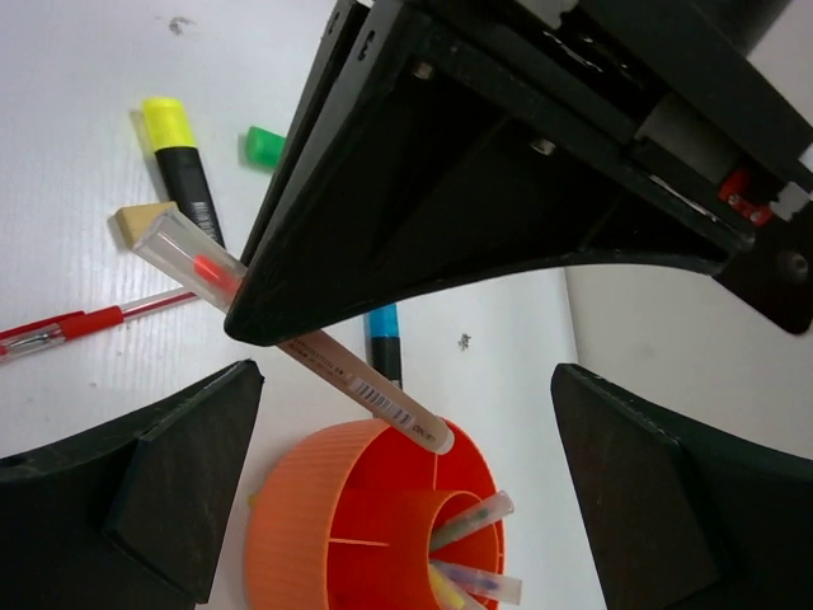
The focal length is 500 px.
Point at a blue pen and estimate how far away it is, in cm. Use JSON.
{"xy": [382, 320], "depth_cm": 40.5}
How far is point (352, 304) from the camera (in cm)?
11.8
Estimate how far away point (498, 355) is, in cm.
54.4
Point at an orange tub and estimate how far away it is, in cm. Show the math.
Position in the image: (348, 508)
Edge pixels: (252, 514), (455, 514)
Size in the image = 455 - 252 = 203 px
True size ~ 11.3 cm
Depth = focal length * true size / size in the image = 500 * 11.3 / 203 = 27.8 cm
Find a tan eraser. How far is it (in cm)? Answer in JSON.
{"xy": [134, 219], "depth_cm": 27.9}
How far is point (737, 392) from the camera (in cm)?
55.9
